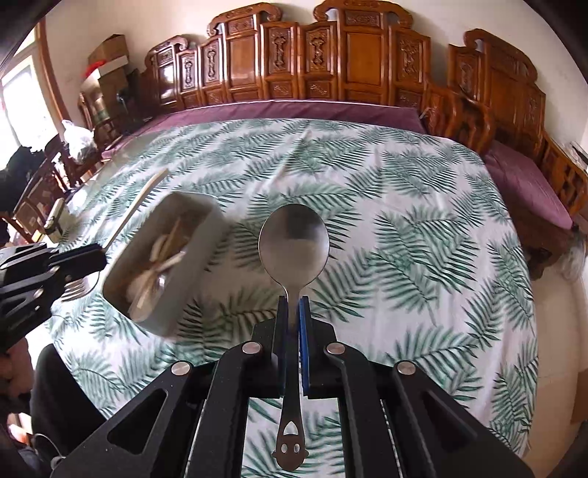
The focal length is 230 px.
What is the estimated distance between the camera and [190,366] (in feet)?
0.221

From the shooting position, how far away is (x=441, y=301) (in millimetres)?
237

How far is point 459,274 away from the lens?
0.255m

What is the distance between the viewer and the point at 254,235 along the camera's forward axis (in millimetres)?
331

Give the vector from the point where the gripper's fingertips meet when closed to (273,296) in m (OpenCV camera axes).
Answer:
(-0.024, 0.022, 0.140)

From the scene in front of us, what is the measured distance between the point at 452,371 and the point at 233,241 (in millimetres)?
343

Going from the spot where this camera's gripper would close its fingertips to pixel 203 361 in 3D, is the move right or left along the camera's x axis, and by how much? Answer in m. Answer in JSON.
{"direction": "left", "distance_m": 0.105}

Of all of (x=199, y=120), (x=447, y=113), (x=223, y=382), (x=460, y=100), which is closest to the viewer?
(x=223, y=382)

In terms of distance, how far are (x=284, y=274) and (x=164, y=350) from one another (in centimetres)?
21.8

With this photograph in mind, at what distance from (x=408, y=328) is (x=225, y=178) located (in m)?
0.412

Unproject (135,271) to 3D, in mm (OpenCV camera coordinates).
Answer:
(-238, 35, 283)

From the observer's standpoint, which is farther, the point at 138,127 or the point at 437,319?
the point at 138,127

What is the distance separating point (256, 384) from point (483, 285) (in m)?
0.334

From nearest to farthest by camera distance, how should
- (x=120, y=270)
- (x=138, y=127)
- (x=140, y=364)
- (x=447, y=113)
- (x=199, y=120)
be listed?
1. (x=140, y=364)
2. (x=120, y=270)
3. (x=447, y=113)
4. (x=199, y=120)
5. (x=138, y=127)

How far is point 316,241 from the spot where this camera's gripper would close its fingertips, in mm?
44

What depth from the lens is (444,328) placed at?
0.708 feet

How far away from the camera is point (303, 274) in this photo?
135 mm

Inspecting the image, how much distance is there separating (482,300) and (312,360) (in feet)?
0.968

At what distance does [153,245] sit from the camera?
0.329 meters

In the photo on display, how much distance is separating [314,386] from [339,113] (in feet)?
3.470

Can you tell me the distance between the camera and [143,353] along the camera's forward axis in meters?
0.230

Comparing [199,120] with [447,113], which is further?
[199,120]

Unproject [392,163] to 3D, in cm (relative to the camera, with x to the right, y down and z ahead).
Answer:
(21.0, -17.9, 41.8)

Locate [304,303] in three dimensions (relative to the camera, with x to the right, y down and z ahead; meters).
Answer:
(0.006, 0.028, 0.113)

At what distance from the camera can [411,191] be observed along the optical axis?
0.361 metres

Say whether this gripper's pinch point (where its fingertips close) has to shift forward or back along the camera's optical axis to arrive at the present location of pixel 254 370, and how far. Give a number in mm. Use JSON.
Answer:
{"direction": "back", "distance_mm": 57}

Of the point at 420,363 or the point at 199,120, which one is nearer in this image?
the point at 420,363
